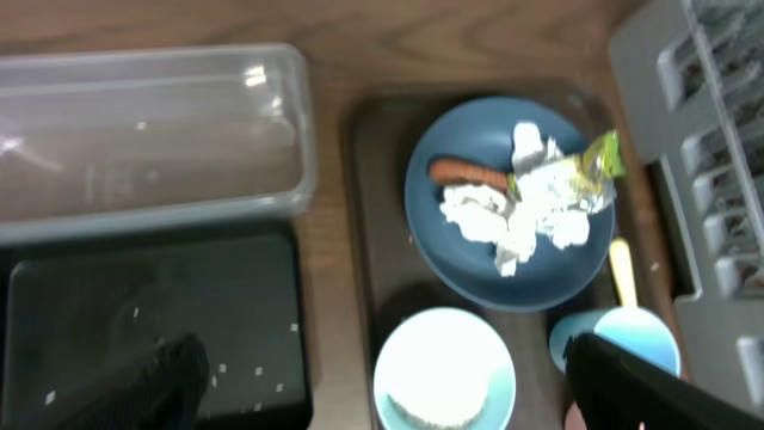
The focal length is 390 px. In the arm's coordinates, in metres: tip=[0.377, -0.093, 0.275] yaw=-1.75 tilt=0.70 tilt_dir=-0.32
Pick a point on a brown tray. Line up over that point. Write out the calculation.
Brown tray: pixel (404, 288)
Spot straight below the gripper: (347, 318)
Error right in the picture ≈ 0.055 m
Error up in the picture ≈ 0.029 m
Picture right, in the arm's axes = (cos(yaw), sin(yaw)) = (cos(-1.75), sin(-1.75)) = (-0.178, -0.984)
Picture up, in the arm's axes = (-sin(yaw), cos(yaw)) = (0.984, -0.178)
Move = error right × picture right + error up × picture up = 0.055 × (-0.178, -0.984) + 0.029 × (0.984, -0.178) = (0.019, -0.059) m
Target = tip + move = (0.377, -0.093) + (0.019, -0.059) = (0.396, -0.152) m
Length of the move = √(0.019² + (-0.059)²) = 0.062 m
Lined up before the move (within 0.02 m)? 0.062 ≥ 0.02, so no
